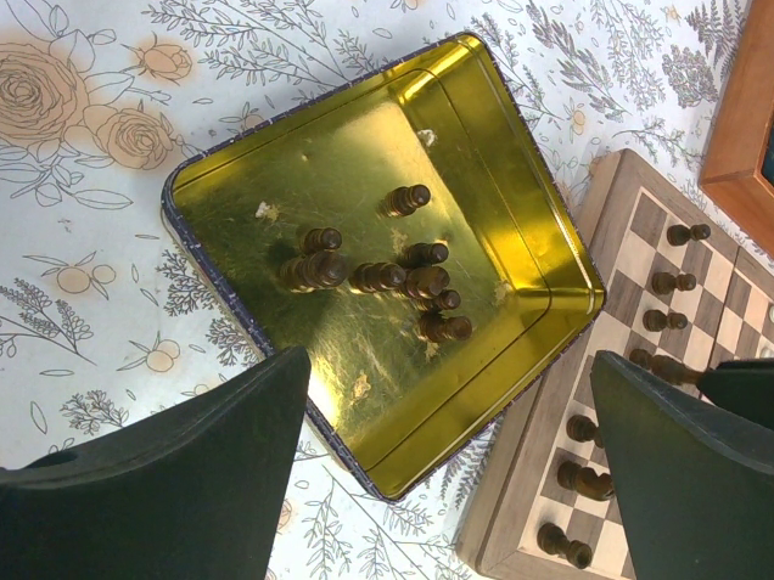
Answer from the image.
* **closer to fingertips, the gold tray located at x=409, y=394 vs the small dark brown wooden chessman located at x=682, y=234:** The gold tray
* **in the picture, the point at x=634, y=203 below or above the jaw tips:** Above
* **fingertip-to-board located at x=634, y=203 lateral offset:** Right: 12.2 cm
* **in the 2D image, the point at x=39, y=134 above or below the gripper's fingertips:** Above
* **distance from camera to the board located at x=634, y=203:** 35.9 cm
